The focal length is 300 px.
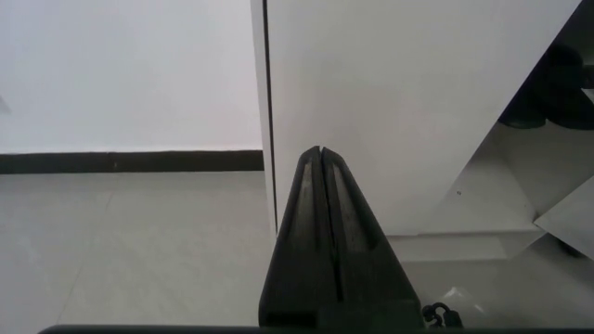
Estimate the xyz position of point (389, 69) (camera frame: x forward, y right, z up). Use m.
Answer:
(0.246, 0.076, 0.083)

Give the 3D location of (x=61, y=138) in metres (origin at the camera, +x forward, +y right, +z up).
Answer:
(0.601, -0.469, 0.064)

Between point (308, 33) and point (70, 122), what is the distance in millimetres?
563

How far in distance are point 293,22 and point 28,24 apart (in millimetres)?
473

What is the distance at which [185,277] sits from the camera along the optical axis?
552mm

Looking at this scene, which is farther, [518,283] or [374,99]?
[518,283]

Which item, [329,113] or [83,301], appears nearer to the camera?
[329,113]

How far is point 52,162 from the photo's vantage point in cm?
63.6

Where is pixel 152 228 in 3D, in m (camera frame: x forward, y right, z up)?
(0.602, -0.286, -0.116)

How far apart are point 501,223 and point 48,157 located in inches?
34.67

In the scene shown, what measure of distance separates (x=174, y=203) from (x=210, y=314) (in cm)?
23.8

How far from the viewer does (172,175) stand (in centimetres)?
67.3

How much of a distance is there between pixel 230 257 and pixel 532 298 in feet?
1.90

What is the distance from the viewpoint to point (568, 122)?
1.195 feet

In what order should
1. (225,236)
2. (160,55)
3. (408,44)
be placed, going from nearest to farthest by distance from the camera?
(408,44) < (160,55) < (225,236)

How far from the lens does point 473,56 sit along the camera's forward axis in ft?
0.79

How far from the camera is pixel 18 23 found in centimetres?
44.5

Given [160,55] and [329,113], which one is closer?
[329,113]

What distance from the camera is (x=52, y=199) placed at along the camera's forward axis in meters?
0.63

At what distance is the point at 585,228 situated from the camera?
0.44 metres

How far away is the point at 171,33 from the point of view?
462 millimetres

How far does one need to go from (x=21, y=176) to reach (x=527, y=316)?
1.06 m

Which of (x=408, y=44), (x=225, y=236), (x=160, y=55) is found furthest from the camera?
(x=225, y=236)
